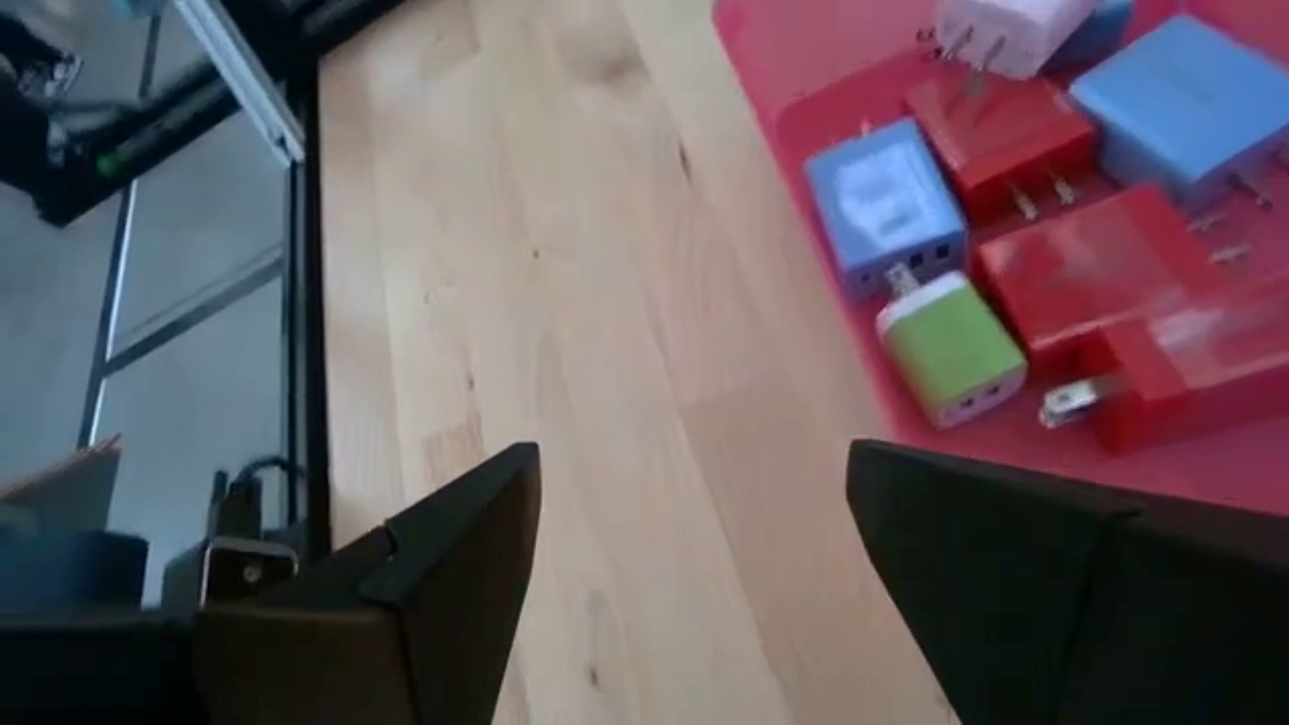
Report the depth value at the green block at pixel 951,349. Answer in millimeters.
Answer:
roughly 208 millimeters
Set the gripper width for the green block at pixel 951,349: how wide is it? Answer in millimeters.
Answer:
roughly 34 millimeters
